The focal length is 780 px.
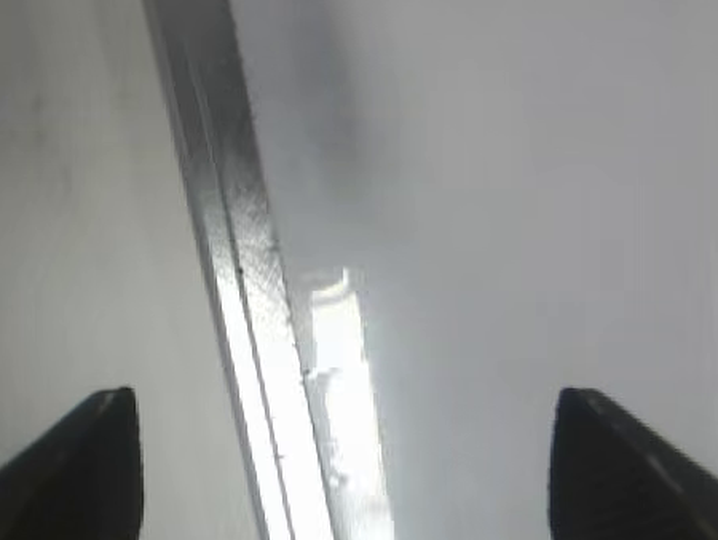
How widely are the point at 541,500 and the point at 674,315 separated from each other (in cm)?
6.5

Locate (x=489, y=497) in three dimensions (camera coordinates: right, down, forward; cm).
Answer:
(3.7, 6.4, 22.9)

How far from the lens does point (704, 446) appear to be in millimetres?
243

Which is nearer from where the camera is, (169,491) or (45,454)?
(45,454)

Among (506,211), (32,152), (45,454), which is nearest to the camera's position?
(45,454)

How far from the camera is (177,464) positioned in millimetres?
204

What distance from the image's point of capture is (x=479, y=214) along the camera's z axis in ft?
0.68

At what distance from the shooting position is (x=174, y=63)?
18.1cm

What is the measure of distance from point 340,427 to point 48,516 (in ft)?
0.43

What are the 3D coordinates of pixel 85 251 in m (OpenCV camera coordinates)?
(-0.066, -0.004, 0.186)

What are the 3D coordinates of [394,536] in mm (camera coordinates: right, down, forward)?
(10, 74, 224)

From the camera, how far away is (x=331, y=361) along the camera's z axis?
208 millimetres

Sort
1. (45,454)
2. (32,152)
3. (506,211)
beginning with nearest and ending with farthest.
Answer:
(45,454) < (32,152) < (506,211)

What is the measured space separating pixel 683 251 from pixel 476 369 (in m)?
0.07

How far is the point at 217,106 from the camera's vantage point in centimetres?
18.5

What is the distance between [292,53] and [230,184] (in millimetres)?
35

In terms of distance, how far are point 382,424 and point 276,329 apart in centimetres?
4.0

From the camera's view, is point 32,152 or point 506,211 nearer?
point 32,152

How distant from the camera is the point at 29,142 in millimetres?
178

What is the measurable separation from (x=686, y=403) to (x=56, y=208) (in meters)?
0.18

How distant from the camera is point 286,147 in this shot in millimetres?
191

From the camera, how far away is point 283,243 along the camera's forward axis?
0.646 ft

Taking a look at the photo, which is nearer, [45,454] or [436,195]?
[45,454]
